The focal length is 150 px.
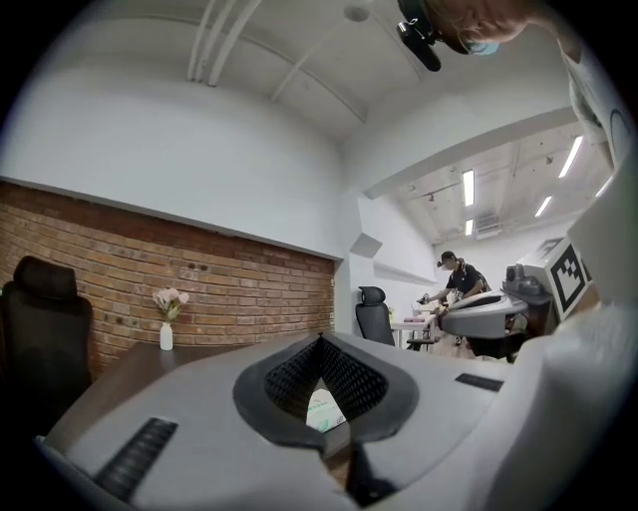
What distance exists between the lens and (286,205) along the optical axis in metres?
1.102

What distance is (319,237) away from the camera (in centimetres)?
125.5

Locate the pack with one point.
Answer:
(326,411)

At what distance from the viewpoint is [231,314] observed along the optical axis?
80.7cm

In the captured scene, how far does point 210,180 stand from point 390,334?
1.802 meters

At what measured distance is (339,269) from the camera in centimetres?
141.3

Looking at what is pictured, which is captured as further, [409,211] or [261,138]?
[409,211]

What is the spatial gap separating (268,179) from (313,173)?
1.782 feet

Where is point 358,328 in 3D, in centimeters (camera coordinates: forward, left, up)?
(121.2, -33.7, -64.1)

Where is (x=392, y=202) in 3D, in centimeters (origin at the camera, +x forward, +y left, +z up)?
(279.7, -148.1, 109.0)

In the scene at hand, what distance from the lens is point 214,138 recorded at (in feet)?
2.577

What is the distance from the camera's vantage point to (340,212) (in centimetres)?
152.8

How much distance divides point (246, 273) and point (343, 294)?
2.725 ft

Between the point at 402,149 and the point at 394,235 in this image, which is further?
the point at 394,235

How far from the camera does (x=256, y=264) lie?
0.989 m

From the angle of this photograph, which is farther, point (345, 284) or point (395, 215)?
point (395, 215)

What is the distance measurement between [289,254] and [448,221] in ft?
16.337

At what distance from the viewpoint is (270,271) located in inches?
41.19
